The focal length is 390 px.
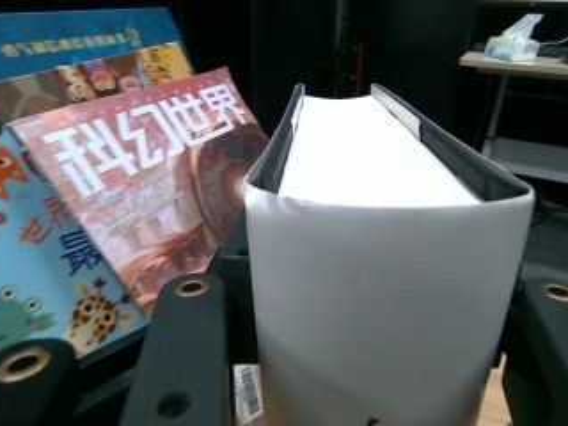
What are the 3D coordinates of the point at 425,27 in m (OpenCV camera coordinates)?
(0.553, -0.726, 1.456)

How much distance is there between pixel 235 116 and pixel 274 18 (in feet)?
3.906

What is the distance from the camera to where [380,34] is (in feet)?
5.674

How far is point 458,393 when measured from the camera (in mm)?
65

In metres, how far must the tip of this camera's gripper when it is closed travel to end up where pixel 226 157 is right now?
0.227

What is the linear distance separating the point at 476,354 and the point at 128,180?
24.0cm

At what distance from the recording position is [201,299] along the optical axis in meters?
0.072

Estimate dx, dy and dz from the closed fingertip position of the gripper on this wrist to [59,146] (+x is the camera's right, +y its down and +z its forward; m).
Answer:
(-0.149, -0.045, 0.124)

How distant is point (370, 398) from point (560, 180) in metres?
1.853

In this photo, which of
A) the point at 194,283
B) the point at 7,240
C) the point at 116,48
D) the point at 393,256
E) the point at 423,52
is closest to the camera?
the point at 393,256

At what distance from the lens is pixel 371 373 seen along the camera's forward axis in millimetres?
62

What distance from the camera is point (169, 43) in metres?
0.348

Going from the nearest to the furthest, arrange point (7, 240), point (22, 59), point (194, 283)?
point (194, 283) < point (7, 240) < point (22, 59)

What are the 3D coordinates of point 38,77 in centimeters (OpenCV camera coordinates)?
(-15.6, -8.7, 26.1)

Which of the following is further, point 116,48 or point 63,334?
point 116,48

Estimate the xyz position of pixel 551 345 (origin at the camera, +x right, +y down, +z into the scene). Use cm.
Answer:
(4.2, 2.1, 5.6)

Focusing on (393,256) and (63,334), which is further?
(63,334)

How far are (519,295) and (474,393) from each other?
2.0cm

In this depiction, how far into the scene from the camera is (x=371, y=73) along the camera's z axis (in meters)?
1.832

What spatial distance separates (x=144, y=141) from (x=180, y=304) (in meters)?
0.228

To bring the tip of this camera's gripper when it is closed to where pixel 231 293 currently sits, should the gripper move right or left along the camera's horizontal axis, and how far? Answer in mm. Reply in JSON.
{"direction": "left", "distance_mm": 30}

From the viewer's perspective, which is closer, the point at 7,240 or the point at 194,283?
the point at 194,283

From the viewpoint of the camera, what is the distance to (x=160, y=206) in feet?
0.881

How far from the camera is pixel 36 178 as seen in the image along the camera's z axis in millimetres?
253

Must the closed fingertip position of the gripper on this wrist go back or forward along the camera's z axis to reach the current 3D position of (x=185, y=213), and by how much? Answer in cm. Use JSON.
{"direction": "forward", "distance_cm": 16.9}

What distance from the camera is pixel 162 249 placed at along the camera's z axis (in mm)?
261
